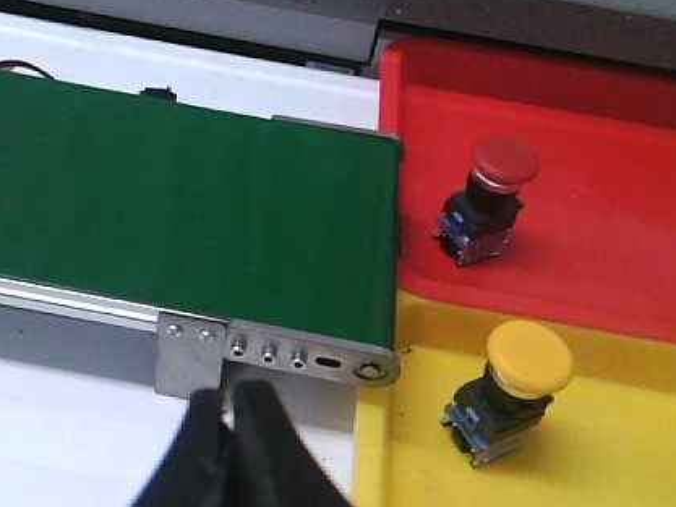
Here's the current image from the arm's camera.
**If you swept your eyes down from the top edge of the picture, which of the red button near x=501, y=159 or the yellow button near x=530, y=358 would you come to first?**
the red button

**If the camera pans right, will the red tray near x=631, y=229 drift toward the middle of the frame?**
yes

